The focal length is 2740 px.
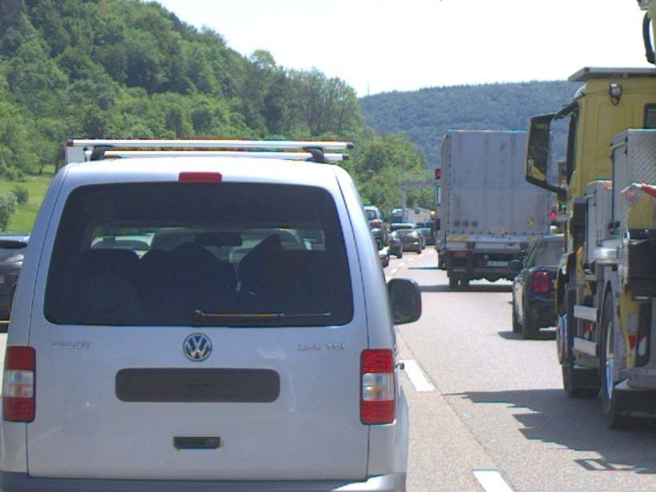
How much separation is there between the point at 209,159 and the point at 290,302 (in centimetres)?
162

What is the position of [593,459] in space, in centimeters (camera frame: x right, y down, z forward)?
(173, 139, 1787)

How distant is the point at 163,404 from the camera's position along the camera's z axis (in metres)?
10.7

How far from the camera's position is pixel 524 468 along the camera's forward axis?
17.3 m

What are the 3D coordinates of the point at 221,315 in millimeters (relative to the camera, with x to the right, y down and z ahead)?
(-423, 276, 10907)

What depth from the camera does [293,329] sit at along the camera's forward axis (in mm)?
10675

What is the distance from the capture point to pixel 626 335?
21.4m

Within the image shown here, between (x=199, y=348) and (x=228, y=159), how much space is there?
1.95 m

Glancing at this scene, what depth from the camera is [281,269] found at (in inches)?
426

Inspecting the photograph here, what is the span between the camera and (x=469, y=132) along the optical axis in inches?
2597

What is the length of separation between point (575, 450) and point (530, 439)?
1.10 m

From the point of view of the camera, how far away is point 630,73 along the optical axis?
25084mm

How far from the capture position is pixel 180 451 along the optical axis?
10694mm

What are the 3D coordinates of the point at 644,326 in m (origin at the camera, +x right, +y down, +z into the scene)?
(2.28, 0.57, 19.77)

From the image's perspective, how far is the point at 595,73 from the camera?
991 inches
